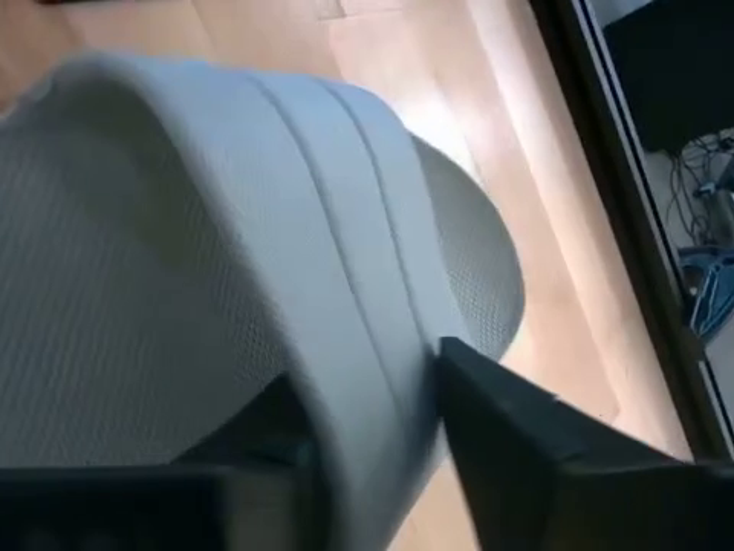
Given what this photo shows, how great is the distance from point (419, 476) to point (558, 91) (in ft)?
0.752

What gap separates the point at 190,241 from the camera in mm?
96

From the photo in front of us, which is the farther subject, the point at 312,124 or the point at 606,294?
the point at 606,294

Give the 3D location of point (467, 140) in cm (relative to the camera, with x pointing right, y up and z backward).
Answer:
(4.2, 5.6, -20.8)

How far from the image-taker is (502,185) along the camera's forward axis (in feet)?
0.716

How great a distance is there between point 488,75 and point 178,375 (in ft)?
0.623

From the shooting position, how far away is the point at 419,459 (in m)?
0.094

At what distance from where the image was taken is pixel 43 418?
92mm

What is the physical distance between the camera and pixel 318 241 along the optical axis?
3.41 inches

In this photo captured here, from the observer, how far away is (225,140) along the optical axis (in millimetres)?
80

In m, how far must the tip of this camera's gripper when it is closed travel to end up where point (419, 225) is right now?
0.030

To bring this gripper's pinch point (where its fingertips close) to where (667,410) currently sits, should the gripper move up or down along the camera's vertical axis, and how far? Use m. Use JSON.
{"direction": "down", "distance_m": 0.057}

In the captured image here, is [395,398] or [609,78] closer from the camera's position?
[395,398]

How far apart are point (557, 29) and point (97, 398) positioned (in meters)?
0.268

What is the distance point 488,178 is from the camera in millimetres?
213

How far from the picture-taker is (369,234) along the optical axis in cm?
9.5

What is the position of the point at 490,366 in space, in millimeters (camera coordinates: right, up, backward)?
(21, -16, -87)

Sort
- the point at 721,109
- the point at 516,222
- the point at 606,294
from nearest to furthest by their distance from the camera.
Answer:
1. the point at 516,222
2. the point at 606,294
3. the point at 721,109

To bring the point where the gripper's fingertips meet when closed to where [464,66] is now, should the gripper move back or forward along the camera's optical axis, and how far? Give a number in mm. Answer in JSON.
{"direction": "forward", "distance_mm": 104}

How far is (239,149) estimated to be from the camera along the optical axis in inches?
3.17

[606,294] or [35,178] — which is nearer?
[35,178]

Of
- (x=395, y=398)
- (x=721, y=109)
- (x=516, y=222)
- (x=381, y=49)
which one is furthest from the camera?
(x=721, y=109)

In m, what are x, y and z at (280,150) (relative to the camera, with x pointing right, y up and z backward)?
(-0.015, 0.022, -0.086)

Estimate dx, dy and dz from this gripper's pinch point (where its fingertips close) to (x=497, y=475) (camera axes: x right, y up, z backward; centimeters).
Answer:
(1.1, -1.1, 3.6)

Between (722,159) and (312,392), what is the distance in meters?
3.348

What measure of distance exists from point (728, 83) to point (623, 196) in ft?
7.671

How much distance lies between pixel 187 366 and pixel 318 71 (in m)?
0.111
